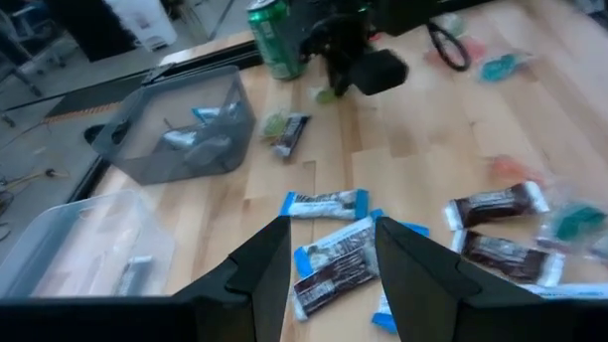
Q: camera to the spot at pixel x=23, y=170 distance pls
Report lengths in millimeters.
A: Estimated at 2538 mm.
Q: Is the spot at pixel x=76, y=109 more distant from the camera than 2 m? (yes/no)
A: yes
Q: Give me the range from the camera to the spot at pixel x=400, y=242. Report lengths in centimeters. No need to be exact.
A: The camera is 8 cm from the spot at pixel x=400, y=242.
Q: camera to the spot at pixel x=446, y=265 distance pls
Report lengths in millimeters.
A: Roughly 70 mm.
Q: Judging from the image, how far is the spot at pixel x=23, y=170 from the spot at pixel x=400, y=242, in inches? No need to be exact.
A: About 131 in.
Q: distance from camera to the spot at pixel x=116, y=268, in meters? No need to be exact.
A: Looks like 0.37 m.
